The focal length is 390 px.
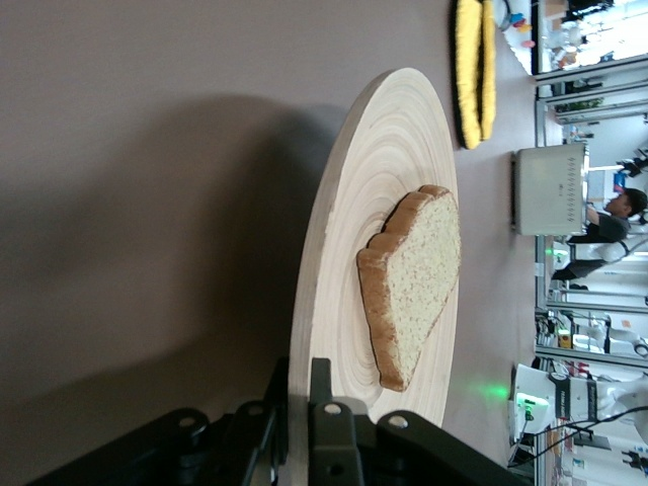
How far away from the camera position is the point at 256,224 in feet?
0.752

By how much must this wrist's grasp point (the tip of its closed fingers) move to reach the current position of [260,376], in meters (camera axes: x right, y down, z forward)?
(-0.029, 0.014, 0.068)

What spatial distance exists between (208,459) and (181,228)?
0.121 meters

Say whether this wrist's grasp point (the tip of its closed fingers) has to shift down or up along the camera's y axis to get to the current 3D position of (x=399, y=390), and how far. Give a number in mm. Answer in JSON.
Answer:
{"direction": "down", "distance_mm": 31}

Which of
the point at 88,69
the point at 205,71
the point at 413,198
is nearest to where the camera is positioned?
the point at 88,69

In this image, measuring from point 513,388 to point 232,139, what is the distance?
47.67 inches

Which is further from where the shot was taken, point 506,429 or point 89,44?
point 506,429

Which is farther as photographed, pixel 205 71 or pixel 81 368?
pixel 205 71

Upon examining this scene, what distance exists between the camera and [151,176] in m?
0.172

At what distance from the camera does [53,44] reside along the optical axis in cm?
14.0

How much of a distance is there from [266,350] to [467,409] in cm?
55.8

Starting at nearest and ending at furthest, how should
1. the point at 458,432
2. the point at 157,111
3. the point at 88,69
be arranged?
the point at 88,69
the point at 157,111
the point at 458,432

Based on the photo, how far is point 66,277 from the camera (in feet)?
0.472

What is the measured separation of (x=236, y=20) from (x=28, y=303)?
6.82 inches

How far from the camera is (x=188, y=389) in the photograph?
0.621 ft

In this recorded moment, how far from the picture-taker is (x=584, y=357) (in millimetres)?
1696

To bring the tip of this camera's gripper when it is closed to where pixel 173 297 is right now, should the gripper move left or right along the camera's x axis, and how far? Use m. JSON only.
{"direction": "left", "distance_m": 0.061}

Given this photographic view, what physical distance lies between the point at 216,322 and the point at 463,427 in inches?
23.24

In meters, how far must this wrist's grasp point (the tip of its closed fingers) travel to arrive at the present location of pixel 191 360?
0.062

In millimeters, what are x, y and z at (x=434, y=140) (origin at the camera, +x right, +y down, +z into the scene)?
(79, -79, 287)

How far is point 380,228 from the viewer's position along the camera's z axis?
0.800 feet

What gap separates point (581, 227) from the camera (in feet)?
3.382

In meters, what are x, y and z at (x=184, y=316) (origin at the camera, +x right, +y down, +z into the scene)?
(-0.068, 0.033, 0.187)

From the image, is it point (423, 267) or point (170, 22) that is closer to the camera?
point (170, 22)

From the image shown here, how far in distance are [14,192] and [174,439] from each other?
0.099 meters

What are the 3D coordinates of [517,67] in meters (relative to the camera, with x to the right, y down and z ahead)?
(0.592, -0.559, 1.208)

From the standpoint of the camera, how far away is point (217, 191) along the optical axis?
0.204 m
